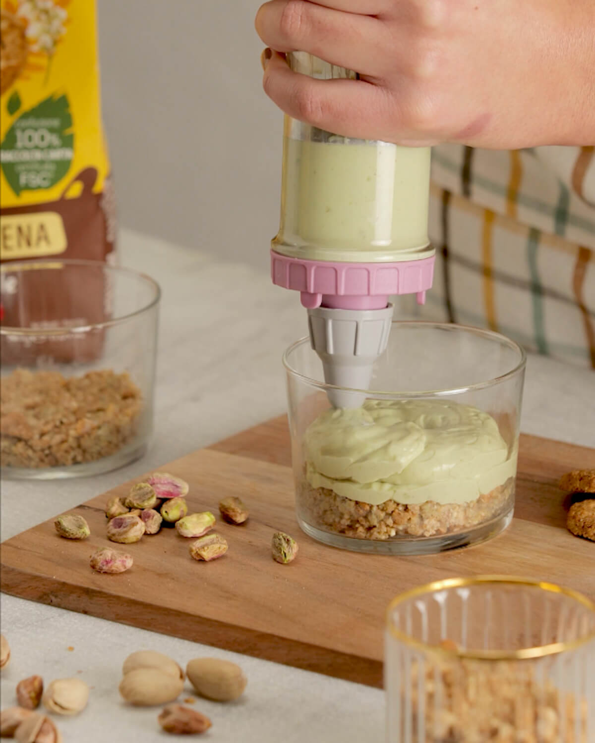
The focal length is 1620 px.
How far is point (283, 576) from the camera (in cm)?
56.4
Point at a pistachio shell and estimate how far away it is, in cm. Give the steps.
Location: (149, 687)
Edge pixels: (119, 686), (183, 687)
Apparent size = √((183 − 119)² + (687 − 686)²) = 64 px
Physical size ≈ 2.0 cm
Distance = focal length × physical size ÷ apparent size = 1620 × 2.0 ÷ 64 = 50.6 cm
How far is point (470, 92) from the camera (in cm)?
56.5
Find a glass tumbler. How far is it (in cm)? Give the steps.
Location: (410, 441)
Edge pixels: (299, 515), (524, 365)
Apparent size = √((524 − 299)² + (515 − 365)²) = 270 px
Physical size ≈ 9.7 cm
Distance = focal length × physical size ÷ apparent size = 1620 × 9.7 ÷ 270 = 58.2 cm
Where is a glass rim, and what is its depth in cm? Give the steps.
Location: (419, 393)
Edge pixels: (288, 371), (524, 355)
Apparent size = √((524 − 288)² + (371 − 355)²) = 237 px
Physical size ≈ 8.9 cm
Distance = focal length × physical size ÷ apparent size = 1620 × 8.9 ÷ 237 = 60.8 cm
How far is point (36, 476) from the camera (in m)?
0.67
